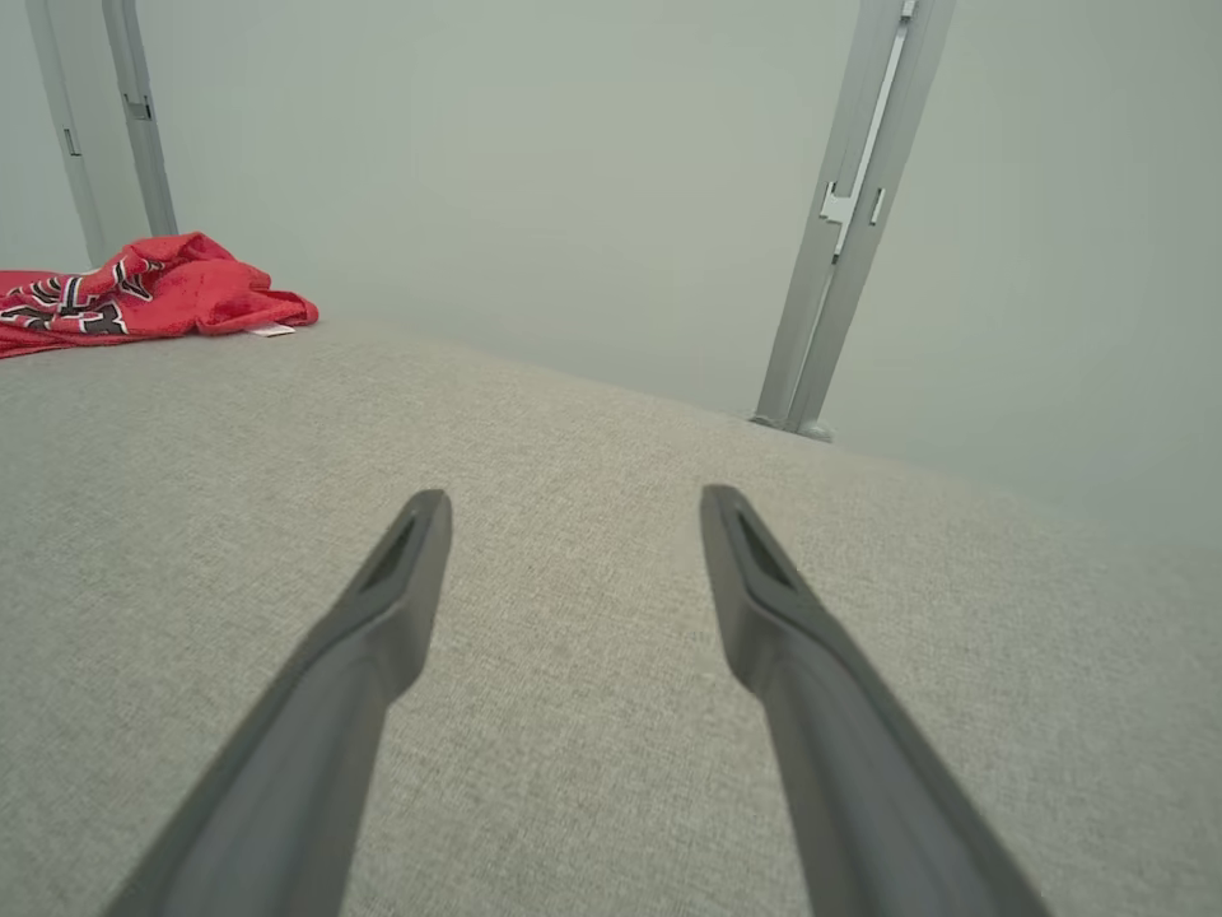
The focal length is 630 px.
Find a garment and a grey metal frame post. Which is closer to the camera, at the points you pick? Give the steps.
Garment: at (171, 291), depth ≈ 50.7 cm
Grey metal frame post: at (826, 278), depth ≈ 67.7 cm
Depths: 50.7 < 67.7
Answer: garment
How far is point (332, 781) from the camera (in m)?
0.064
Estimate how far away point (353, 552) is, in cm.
28.8
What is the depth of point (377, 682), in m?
0.078
